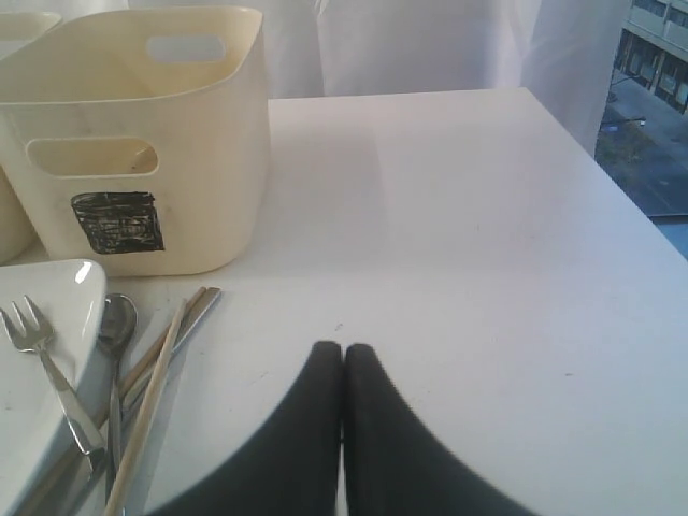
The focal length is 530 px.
the chopsticks located at column 152, row 391 z distance from camera ... 297 mm
point column 340, row 109 observed depth ... 647 mm
point column 488, row 105 camera distance ... 627 mm
point column 151, row 91 depth value ... 536 mm
point column 259, row 157 distance to camera ... 449 mm
direct distance point column 259, row 157–point column 151, row 91 ... 169 mm
camera-to-point column 674, row 214 distance ... 1573 mm
